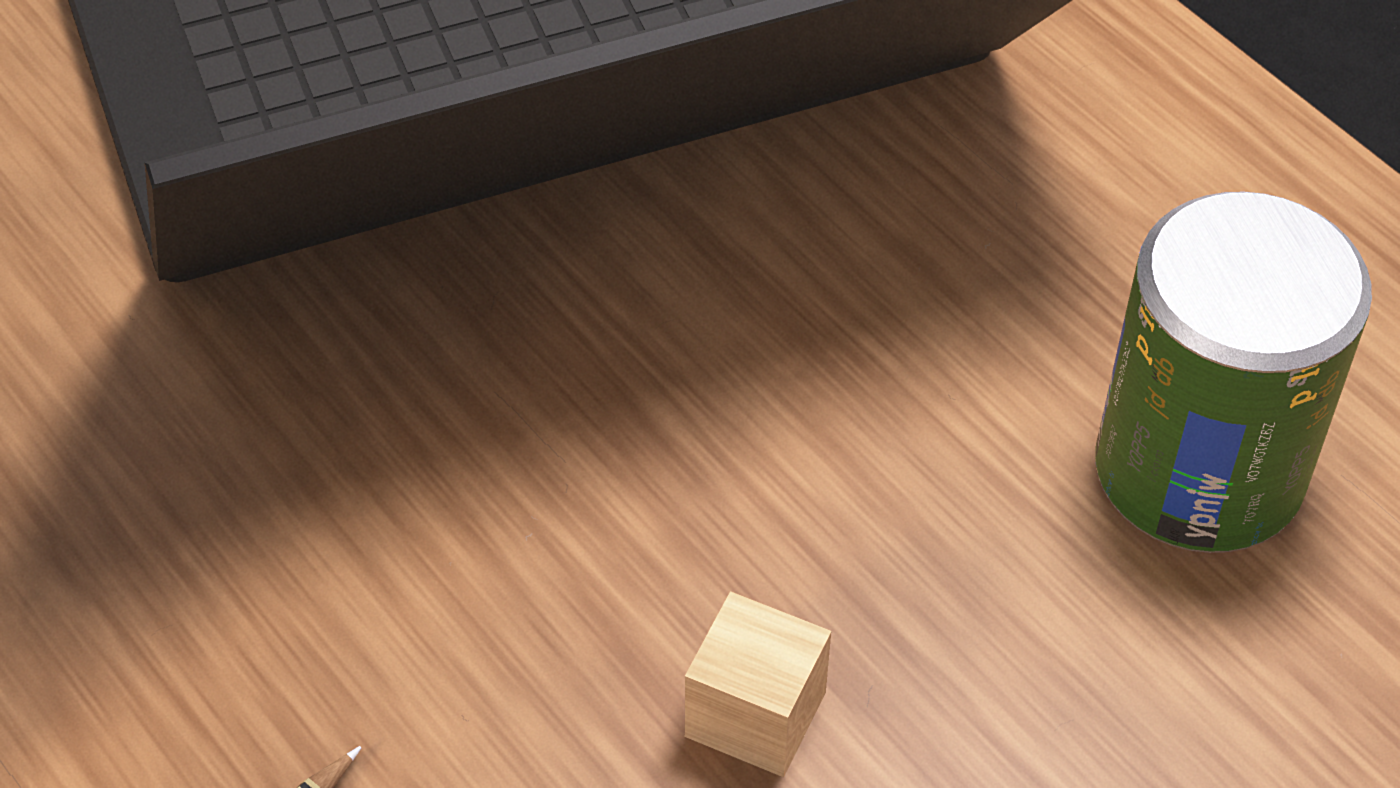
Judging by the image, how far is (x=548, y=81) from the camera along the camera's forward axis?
737mm

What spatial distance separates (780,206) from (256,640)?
0.865 ft

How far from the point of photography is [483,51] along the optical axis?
3.212 feet

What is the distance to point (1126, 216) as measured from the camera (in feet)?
3.105

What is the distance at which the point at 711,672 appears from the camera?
2.559 ft

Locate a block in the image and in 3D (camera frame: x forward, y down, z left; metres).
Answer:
[756, 683], at (0.778, 0.091, -0.018)

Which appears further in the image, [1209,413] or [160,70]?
[160,70]

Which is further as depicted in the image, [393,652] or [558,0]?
[558,0]

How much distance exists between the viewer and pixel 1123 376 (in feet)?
2.690

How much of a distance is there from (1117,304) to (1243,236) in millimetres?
127

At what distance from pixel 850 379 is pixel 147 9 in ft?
1.072

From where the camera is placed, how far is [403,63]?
975 mm

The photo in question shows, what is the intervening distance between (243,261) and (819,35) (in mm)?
249

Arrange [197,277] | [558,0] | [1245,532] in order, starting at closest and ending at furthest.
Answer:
1. [1245,532]
2. [197,277]
3. [558,0]

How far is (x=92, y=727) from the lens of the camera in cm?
81.1

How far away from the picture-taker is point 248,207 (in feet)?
2.632

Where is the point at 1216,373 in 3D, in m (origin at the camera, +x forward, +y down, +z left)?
(0.774, -0.006, -0.161)

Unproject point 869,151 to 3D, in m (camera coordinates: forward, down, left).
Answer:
(0.966, -0.094, -0.066)
